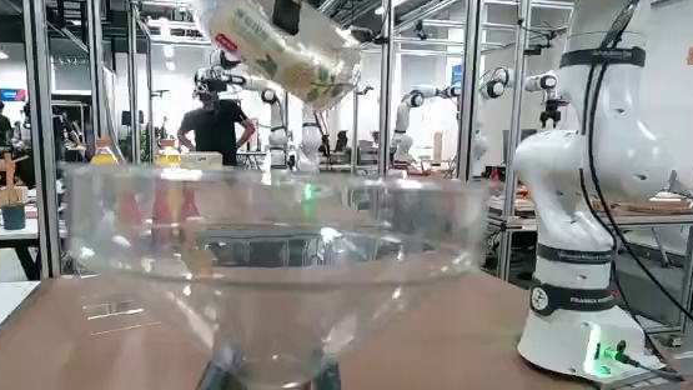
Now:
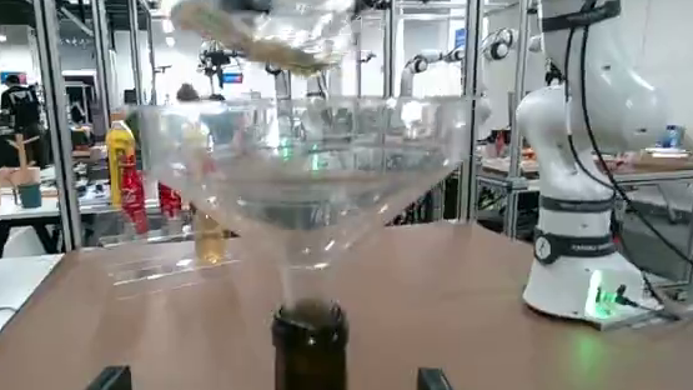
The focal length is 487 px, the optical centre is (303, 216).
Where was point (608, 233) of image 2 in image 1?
[608, 285]
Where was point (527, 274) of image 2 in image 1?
[522, 325]
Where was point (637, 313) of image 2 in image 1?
[638, 372]
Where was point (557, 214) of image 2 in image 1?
[555, 264]
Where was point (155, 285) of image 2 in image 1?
[133, 320]
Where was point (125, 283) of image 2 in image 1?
[100, 317]
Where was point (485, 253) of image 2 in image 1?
[478, 297]
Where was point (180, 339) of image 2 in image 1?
[151, 384]
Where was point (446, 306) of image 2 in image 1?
[437, 356]
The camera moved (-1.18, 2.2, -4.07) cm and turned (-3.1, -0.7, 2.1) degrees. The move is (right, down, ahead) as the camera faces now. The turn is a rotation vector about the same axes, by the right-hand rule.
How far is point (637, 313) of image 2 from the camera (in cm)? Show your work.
In image 1: (638, 372)
Lens distortion: small
With the camera's turn undone = (638, 372) rotated by (3.1, 0.7, -2.1) degrees = (647, 332)
Shift in y = 332 - 313 = 19 px
Pixels from centre = 332 - 216 = 116 px
Depth = (focal length × move down - pixels from centre × move ahead) / shift = (487 × 2.2 - 116 × (-4.07)) / 19 = (1071.4 - (-472.12)) / 19 = 1543.52 / 19 = 81.2 cm
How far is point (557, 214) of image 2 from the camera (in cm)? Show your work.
In image 1: (555, 264)
Lens distortion: small
With the camera's turn undone = (555, 264) rotated by (3.1, 0.7, -2.1) degrees = (563, 228)
Shift in y = 228 - 214 = 14 px
Pixels from centre = 228 - 216 = 12 px
Depth = (focal length × move down - pixels from centre × move ahead) / shift = (487 × 2.2 - 12 × (-4.07)) / 14 = (1071.4 - (-48.84)) / 14 = 1120.24 / 14 = 80.0 cm
